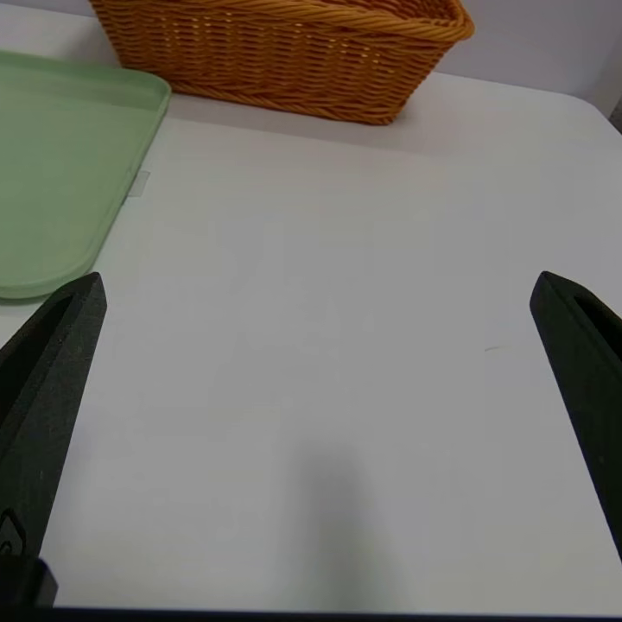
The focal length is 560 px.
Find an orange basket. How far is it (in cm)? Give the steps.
Position in the image: (330, 59)
Endpoints: (121, 62), (436, 62)
Span in the image = 436 - 121 = 315 px
Real span: about 24.0 cm
Distance from the camera = focal length * real span / span in the image = 560 * 24.0 / 315 = 42.7 cm
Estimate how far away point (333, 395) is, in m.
0.242
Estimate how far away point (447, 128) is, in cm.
47.1
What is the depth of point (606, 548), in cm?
20.6
